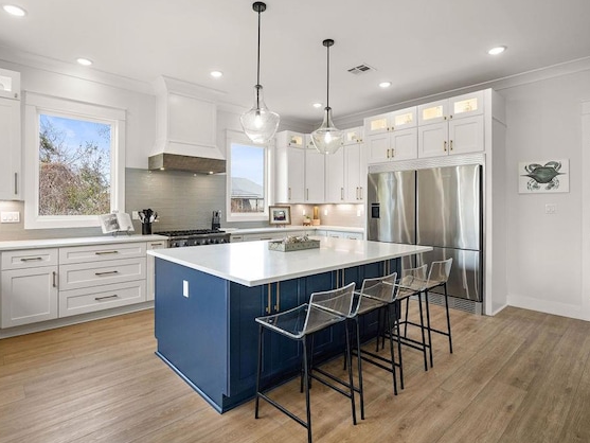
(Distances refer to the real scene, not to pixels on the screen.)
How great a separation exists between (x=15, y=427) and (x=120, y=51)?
3343 millimetres

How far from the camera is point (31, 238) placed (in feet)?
12.3

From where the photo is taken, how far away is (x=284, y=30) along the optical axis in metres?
3.18

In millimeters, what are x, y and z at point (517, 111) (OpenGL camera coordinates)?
(2730, 1348, -4432)

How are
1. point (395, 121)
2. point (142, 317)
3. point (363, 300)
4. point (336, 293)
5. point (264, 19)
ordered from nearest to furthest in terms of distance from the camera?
point (336, 293) < point (363, 300) < point (264, 19) < point (142, 317) < point (395, 121)

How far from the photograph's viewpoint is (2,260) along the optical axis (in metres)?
3.15

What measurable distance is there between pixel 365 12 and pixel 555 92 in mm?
2725

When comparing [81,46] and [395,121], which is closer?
[81,46]

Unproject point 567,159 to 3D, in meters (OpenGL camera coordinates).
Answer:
(3.07, 0.70, -4.09)

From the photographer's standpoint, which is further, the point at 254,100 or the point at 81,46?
the point at 254,100

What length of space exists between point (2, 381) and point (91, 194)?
237 centimetres

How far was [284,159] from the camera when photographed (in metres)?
6.02

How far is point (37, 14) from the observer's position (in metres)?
2.86

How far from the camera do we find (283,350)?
7.86 ft

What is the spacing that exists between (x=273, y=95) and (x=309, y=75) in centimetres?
89

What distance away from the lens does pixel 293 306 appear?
2454mm

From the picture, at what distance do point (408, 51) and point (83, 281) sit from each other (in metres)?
4.15

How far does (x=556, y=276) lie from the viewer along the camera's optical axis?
4.22m

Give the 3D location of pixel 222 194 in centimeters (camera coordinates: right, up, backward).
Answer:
(-112, 42, -539)

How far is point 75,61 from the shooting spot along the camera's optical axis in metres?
3.80

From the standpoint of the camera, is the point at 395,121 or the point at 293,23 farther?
the point at 395,121

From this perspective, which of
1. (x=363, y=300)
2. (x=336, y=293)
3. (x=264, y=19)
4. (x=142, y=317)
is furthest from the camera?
(x=142, y=317)

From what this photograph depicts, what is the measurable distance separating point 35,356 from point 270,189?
4.06 m
